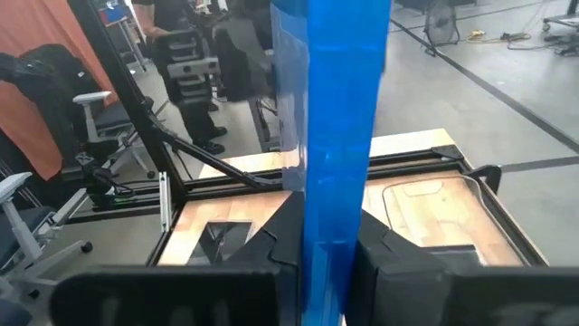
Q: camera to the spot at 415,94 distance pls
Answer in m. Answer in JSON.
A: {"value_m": 2.97}
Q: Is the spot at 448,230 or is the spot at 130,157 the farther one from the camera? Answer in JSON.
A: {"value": "spot at 130,157"}
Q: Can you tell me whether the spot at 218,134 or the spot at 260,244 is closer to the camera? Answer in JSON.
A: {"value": "spot at 260,244"}
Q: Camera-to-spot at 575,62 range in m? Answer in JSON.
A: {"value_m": 2.87}
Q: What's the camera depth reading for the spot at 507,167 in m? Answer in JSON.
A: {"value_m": 1.91}
